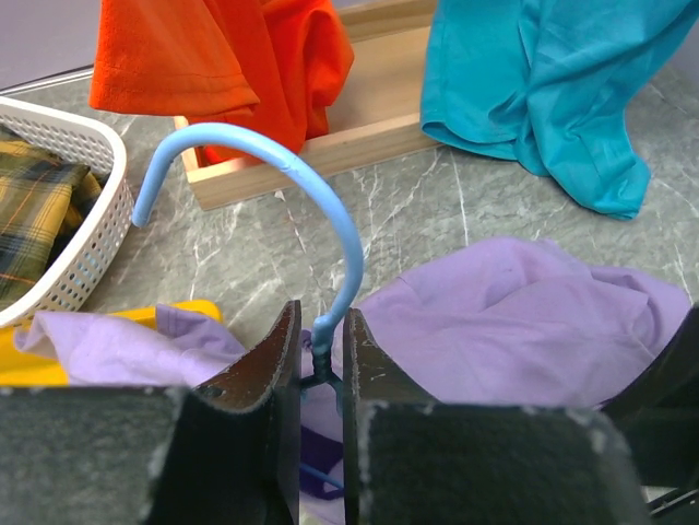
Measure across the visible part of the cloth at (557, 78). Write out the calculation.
True size ≈ 22.9 cm
Endpoints: (430, 40), (628, 100)
Size in the image = √((628 − 430)² + (100 − 40)²) = 207 px
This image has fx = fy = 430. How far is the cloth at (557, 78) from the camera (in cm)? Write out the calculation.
Depth = focal length × true size / size in the image = 430 × 22.9 / 207 = 47.6 cm
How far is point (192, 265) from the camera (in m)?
0.455
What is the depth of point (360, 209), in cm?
49.0
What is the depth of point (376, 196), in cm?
50.0
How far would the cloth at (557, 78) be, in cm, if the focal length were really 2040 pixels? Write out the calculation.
Depth = focal length × true size / size in the image = 2040 × 22.9 / 207 = 225.7 cm
